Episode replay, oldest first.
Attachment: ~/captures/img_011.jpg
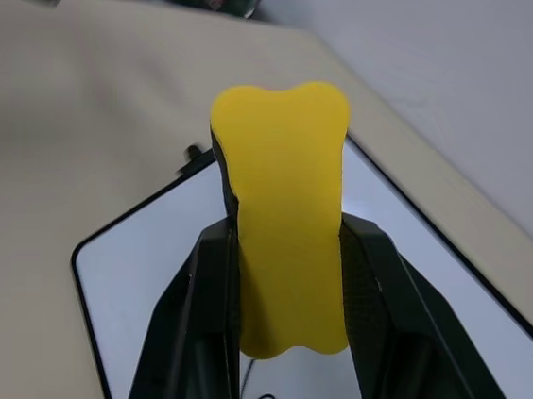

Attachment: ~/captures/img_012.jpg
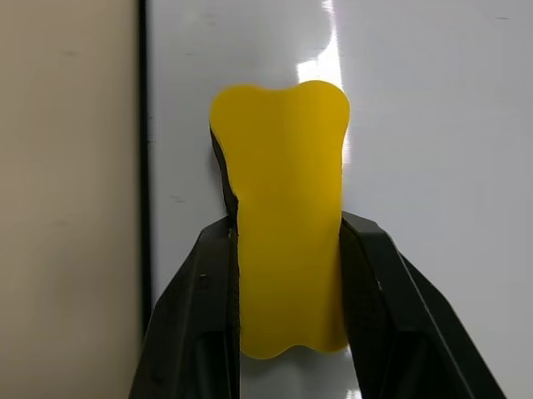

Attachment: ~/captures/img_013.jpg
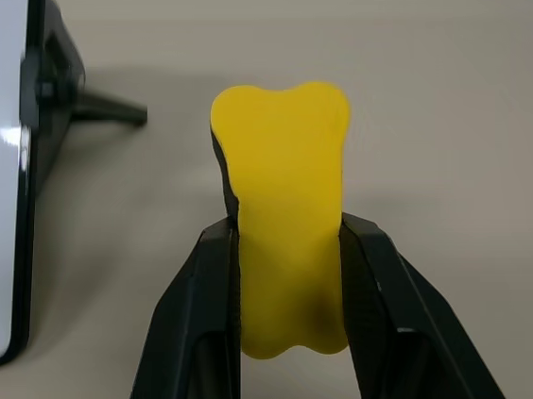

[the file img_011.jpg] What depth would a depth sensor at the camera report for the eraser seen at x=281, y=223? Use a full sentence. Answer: The distance between the lens and the eraser seen at x=281, y=223 is 8.9 cm.
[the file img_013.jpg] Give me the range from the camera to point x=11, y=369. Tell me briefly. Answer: Point x=11, y=369 has a depth from the camera of 14.4 cm.
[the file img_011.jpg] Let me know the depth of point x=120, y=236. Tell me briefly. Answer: By my estimate, point x=120, y=236 is 23.0 cm from the camera.
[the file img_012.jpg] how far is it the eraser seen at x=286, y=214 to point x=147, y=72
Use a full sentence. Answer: The distance separating the eraser seen at x=286, y=214 and point x=147, y=72 is roughly 6.0 cm.
